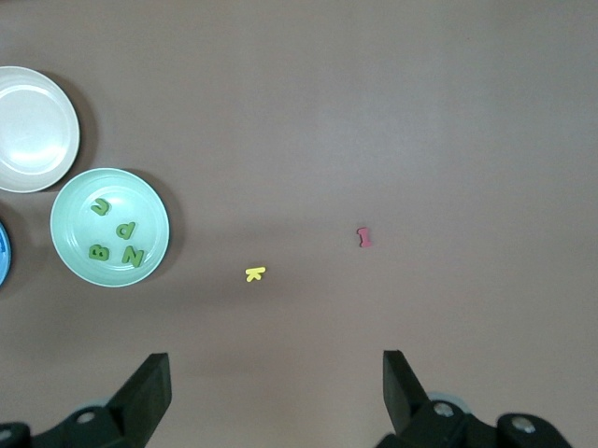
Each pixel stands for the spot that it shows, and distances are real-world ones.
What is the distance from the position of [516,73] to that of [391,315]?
44.5 cm

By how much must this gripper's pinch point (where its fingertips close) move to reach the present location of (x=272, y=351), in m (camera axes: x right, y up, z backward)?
(-0.040, -0.164, -0.475)

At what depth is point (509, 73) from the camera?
57.4cm

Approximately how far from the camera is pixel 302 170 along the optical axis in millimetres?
599

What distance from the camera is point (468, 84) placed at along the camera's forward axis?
577 millimetres

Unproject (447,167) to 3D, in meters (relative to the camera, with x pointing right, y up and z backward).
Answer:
(0.241, 0.096, -0.594)

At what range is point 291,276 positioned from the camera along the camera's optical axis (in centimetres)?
62.2

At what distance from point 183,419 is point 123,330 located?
7.78 inches

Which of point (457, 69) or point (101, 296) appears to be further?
point (101, 296)

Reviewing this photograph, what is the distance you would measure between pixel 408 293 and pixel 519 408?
0.975 ft

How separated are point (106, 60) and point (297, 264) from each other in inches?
18.08

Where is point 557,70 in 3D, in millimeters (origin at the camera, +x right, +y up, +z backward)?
(409, 248, -571)

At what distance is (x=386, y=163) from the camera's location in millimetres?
595

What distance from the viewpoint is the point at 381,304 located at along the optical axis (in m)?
0.625

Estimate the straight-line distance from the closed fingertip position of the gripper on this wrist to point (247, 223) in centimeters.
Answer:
45.9

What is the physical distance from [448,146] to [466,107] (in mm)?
67

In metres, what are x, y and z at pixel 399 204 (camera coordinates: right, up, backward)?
(0.164, 0.034, -0.603)

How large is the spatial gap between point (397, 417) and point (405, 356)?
0.556 metres

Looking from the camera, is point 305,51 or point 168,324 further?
point 168,324

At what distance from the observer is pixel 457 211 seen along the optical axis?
602 mm

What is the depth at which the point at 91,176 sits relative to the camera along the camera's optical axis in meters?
0.586

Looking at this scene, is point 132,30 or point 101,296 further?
point 101,296

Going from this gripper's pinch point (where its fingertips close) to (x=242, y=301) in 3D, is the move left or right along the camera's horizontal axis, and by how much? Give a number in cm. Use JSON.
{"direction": "left", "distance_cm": 9.1}

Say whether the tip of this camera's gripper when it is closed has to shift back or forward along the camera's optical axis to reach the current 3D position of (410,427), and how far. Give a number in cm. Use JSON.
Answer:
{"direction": "back", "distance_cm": 6.7}

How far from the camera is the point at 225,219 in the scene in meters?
0.611
